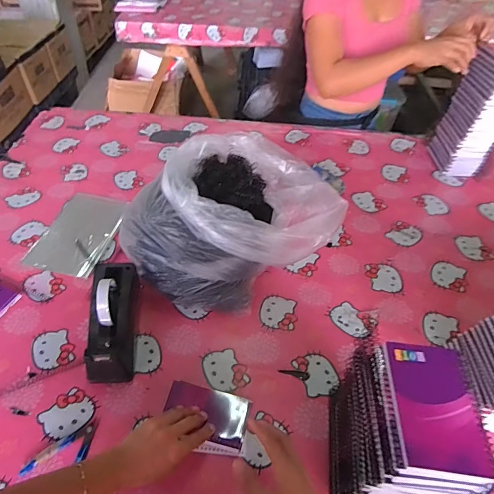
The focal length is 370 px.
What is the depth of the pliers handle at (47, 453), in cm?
55.9
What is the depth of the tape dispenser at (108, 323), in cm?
65.1
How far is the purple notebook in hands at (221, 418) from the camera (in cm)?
61.1
